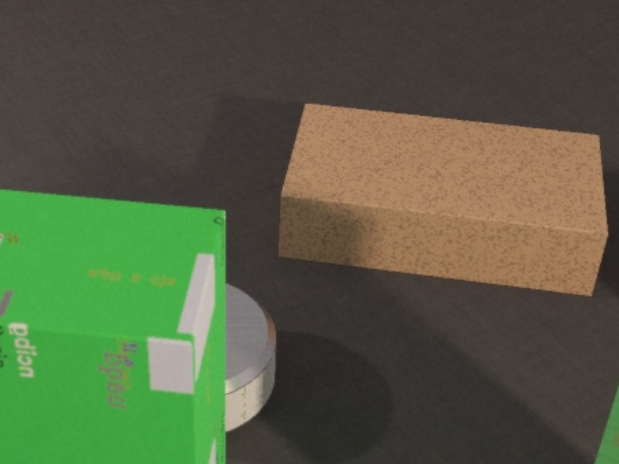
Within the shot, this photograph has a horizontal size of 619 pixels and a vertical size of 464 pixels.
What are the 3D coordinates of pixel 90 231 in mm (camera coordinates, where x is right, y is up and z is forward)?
(-68, 0, 362)

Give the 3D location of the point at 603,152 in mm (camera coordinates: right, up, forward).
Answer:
(188, 51, 759)

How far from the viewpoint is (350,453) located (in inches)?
21.73

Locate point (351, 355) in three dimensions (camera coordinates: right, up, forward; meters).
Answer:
(0.022, -0.064, 0.603)

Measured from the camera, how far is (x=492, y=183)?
650mm

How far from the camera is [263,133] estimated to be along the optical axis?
0.759 m

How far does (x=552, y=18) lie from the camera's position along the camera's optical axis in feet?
2.942

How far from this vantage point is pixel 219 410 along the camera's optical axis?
1.354ft

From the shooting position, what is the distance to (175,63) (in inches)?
32.40

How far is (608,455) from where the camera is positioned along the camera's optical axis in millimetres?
395

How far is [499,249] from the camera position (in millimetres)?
636

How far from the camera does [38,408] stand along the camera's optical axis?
349mm
